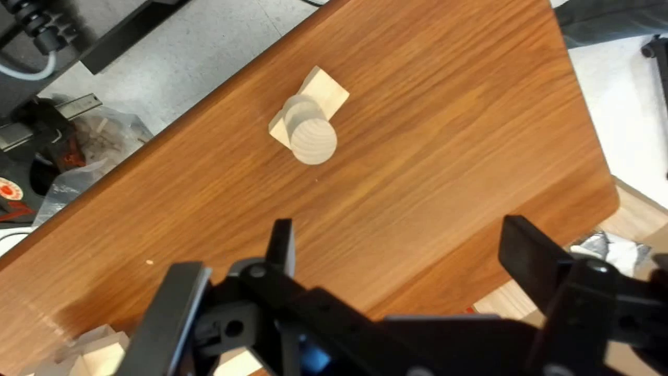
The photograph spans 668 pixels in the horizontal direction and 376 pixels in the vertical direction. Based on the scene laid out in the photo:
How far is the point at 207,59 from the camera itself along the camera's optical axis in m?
0.964

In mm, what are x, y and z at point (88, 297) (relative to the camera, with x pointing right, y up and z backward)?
(-221, -98, -345)

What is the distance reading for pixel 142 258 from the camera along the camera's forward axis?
33.8 centimetres

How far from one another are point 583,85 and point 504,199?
98.4 cm

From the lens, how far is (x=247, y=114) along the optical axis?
30.1cm

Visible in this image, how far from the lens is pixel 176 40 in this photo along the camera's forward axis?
93.5 centimetres

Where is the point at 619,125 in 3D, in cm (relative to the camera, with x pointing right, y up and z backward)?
(88.5, 19.8, -119.2)

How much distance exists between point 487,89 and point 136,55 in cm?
89.7

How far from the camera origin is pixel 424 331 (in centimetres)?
9.0

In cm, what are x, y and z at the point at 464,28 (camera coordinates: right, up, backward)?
(10.1, 12.5, -29.9)

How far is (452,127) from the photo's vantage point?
332 millimetres

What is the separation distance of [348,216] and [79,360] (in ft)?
0.829

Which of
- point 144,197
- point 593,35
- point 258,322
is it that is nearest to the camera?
point 258,322

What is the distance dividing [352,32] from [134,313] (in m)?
0.317

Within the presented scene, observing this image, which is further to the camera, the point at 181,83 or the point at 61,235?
the point at 181,83

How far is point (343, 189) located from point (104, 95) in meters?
0.882

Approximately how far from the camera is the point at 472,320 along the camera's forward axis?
9.3cm

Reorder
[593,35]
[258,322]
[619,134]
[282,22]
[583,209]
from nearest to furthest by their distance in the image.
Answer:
1. [258,322]
2. [583,209]
3. [593,35]
4. [282,22]
5. [619,134]

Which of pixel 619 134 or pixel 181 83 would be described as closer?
pixel 181 83

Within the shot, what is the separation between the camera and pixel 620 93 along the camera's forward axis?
1.148 meters

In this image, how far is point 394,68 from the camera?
0.304 metres

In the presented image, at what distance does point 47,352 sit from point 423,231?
14.74 inches

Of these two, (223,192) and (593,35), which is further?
(593,35)
